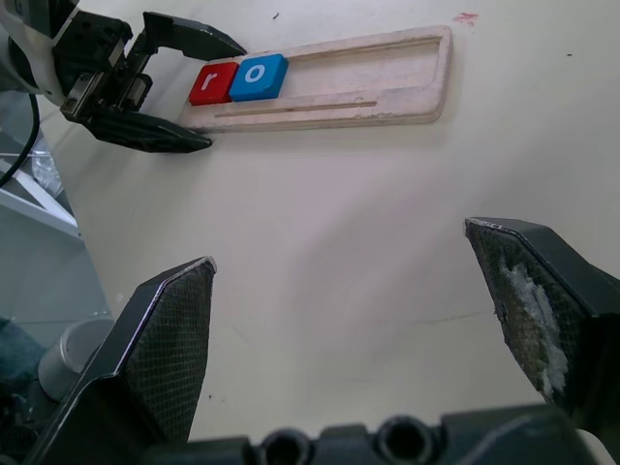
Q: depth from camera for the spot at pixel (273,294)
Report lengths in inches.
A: 6.6 inches
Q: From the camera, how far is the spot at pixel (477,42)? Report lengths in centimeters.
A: 18.2 centimeters
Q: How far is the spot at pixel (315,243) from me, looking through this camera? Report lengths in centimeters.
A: 16.9 centimeters
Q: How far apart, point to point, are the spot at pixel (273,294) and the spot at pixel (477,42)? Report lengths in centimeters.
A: 15.3 centimeters
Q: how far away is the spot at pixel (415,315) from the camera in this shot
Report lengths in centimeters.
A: 13.8 centimeters
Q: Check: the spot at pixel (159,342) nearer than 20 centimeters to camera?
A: yes
